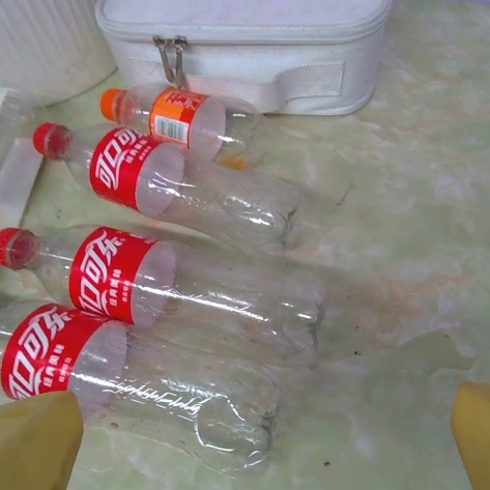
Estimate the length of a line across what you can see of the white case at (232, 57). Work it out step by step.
Actual size ≈ 23.7 cm
Edges: (115, 57), (379, 57)
Size in the image = 379 − 115 = 264 px
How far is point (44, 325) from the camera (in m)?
0.24
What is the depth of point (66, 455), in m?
0.09
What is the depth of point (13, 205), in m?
0.35
